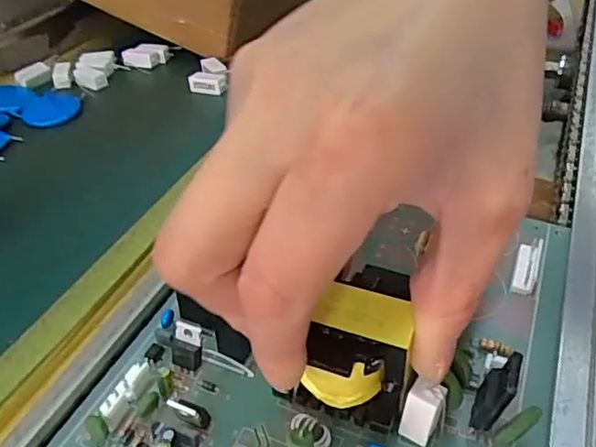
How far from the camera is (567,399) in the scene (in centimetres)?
18.7

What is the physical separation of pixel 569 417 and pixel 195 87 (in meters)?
0.273

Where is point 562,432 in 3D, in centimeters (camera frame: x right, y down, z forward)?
(8.1, 6.4, 17.7)

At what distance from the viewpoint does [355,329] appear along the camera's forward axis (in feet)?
0.521

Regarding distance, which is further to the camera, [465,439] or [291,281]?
[465,439]

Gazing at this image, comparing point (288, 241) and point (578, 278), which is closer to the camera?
point (288, 241)

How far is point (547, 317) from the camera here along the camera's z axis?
21.6 centimetres

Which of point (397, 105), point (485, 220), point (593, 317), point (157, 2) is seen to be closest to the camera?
point (397, 105)

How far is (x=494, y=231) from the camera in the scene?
14.4 centimetres

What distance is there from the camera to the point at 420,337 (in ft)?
0.517

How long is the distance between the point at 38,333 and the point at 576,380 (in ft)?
0.599

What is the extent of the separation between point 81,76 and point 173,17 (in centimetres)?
7.1

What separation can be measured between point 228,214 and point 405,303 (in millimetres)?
62

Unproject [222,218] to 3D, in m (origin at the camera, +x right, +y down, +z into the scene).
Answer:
(-0.017, -0.001, 0.130)

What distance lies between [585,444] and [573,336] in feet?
0.149

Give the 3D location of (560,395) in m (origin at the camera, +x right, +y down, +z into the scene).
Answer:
(0.085, 0.056, 0.189)

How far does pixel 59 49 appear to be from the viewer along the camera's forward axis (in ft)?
1.344

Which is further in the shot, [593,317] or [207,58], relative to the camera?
[207,58]

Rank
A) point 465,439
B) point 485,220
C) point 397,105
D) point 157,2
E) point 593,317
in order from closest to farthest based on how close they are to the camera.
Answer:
point 397,105
point 485,220
point 465,439
point 593,317
point 157,2

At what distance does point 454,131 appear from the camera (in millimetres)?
125

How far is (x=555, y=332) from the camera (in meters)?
0.210

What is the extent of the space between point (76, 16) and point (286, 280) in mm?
372

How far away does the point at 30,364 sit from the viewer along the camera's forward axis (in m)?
0.191
